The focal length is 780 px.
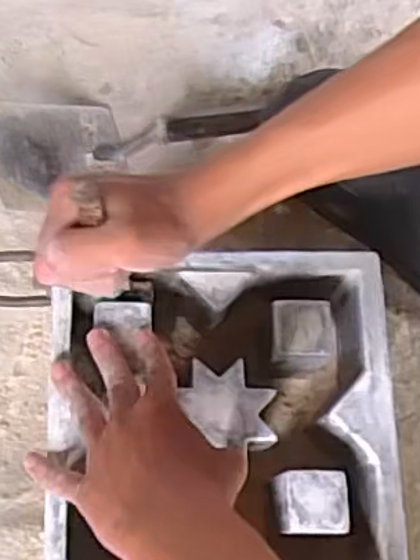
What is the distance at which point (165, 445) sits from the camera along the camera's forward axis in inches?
16.46

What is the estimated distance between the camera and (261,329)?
0.617m

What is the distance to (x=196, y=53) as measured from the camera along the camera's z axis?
74.6 cm

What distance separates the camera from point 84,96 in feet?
2.369

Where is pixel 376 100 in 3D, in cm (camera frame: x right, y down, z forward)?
(8.2, -9.0, 40.4)

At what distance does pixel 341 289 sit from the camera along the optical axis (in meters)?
0.601

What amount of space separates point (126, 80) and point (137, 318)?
0.291 meters

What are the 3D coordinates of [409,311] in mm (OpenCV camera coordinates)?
(170, 28, 693)

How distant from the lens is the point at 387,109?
0.406 metres

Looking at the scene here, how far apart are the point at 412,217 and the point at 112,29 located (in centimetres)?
33.3

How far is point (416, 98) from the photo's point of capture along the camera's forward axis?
1.315 ft

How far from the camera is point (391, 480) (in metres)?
0.517

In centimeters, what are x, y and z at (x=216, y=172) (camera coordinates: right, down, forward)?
(0.3, -5.8, 43.0)

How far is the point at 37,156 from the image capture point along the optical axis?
64.8 cm
